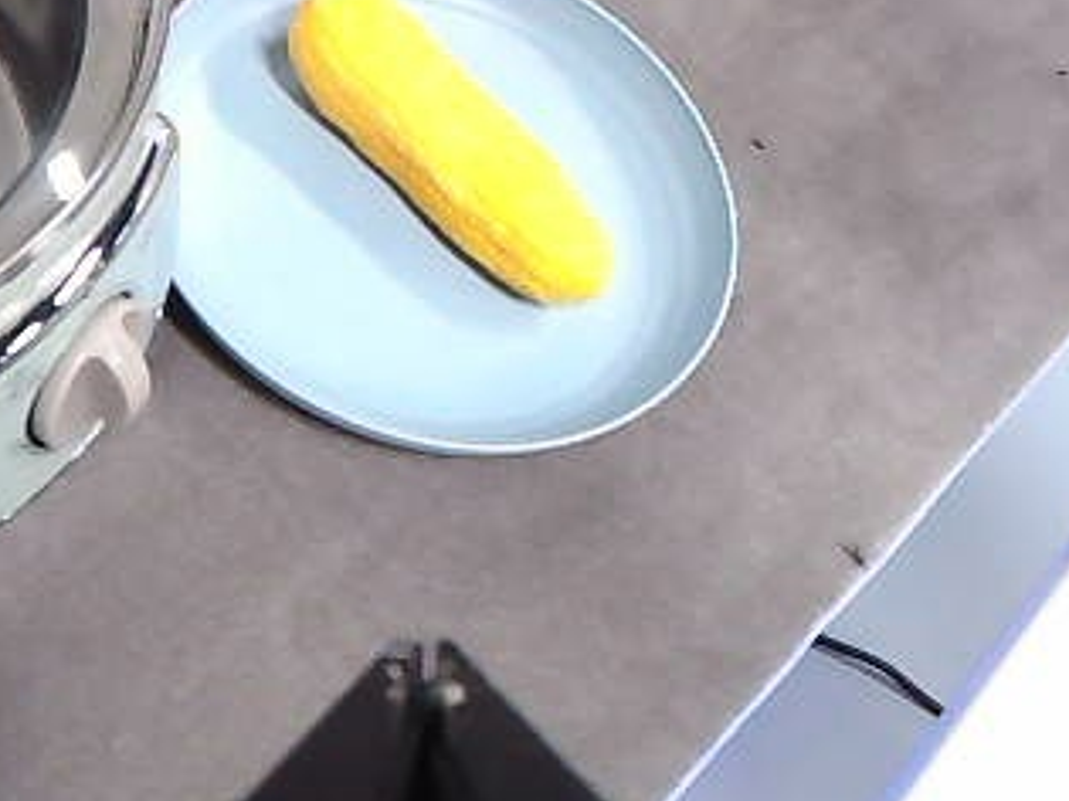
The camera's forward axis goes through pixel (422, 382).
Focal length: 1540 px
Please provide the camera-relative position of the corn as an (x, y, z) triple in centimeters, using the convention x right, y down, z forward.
(0.4, -8.1, 48.8)
